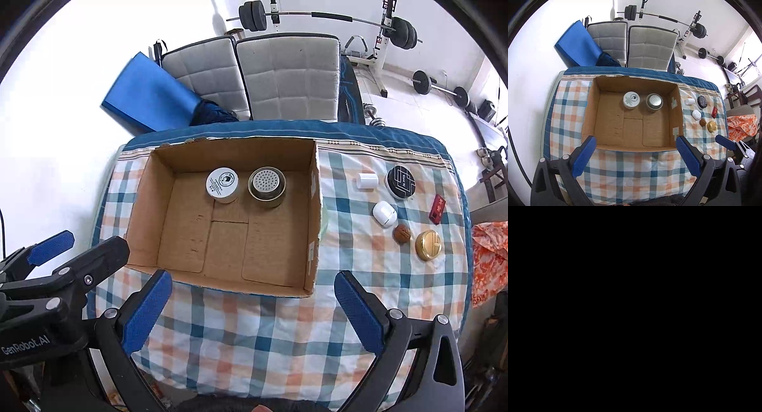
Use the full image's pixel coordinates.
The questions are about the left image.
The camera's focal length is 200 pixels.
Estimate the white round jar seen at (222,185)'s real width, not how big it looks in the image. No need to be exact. Roughly 70 mm.
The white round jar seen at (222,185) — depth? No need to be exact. Estimated at 394 mm.
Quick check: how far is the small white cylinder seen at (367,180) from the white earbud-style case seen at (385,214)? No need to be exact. The distance is about 80 mm.
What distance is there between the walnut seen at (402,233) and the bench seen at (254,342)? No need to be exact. 371 mm
